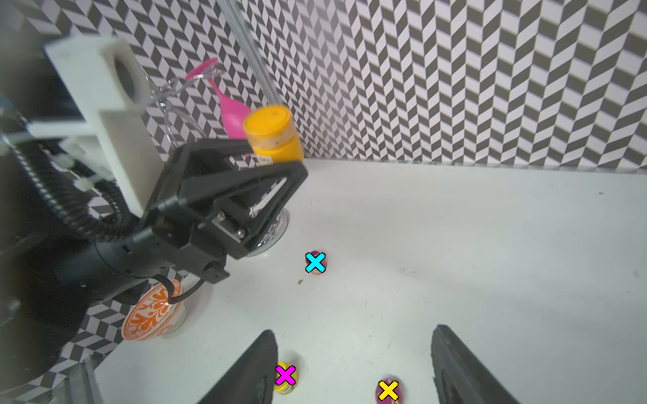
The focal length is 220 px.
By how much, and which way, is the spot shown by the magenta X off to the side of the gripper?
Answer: 79 mm to the left
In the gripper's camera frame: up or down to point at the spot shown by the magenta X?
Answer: down
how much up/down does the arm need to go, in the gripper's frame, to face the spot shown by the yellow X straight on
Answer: 217 mm down
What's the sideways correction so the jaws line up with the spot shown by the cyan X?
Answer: 51 mm to the left
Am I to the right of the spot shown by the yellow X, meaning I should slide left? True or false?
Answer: false
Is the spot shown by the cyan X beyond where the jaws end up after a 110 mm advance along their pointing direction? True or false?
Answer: true
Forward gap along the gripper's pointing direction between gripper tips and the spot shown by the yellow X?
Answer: 93 mm
